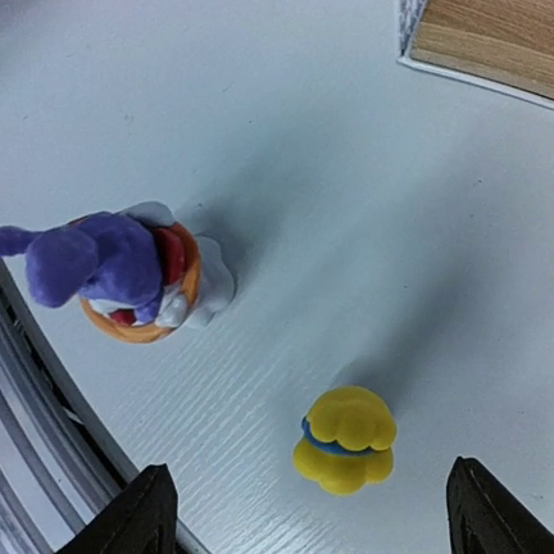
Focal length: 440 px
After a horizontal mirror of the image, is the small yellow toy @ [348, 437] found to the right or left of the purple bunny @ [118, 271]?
Left
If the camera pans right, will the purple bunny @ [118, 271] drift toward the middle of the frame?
No
